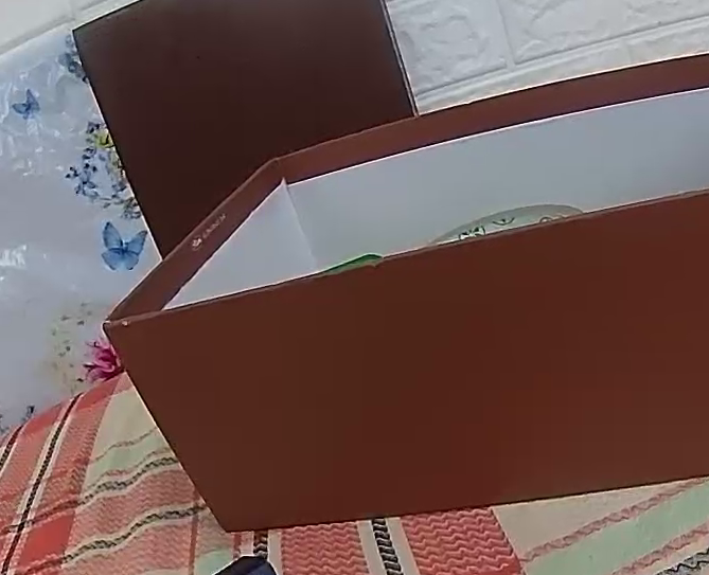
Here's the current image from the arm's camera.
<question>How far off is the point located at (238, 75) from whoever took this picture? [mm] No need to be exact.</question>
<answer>about 521mm</answer>
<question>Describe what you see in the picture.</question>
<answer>An open brown box with a white interior, holding something green and a pale rounded item, sits on a red, cream and green patterned cloth, with a dark brown panel, a butterfly-and-flower plastic sheet and a white brick-textured wall behind it.</answer>
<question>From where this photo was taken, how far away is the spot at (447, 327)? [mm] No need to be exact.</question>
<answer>about 232mm</answer>
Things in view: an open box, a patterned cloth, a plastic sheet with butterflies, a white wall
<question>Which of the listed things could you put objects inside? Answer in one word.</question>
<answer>Box</answer>
